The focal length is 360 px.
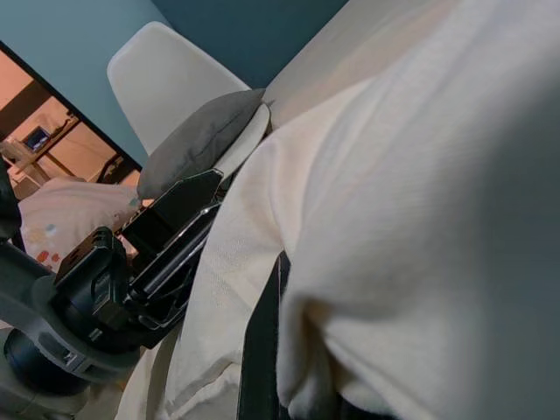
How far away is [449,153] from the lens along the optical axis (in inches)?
2.55

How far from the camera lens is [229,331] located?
10.6 cm

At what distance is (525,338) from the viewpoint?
0.200 ft

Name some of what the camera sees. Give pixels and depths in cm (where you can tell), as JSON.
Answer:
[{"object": "grey cushion", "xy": [196, 136], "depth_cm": 90.9}, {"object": "white chair", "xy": [165, 75]}]

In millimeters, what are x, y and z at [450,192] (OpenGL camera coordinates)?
(30, 2, -63)

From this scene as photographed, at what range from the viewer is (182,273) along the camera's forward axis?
15.3cm

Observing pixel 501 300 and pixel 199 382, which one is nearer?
pixel 501 300

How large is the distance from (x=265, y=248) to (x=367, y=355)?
0.049 meters

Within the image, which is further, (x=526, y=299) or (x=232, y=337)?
(x=232, y=337)

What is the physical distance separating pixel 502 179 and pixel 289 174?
0.058 metres

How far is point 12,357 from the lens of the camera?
0.556 feet

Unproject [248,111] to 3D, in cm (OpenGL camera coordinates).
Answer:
(-8.4, 24.5, -92.2)

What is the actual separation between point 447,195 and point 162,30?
1132 millimetres

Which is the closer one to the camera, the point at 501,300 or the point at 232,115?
the point at 501,300

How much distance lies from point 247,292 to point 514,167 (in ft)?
0.249

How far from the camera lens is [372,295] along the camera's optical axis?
0.216 feet

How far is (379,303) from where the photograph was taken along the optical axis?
0.066m

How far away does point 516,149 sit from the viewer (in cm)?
6.0
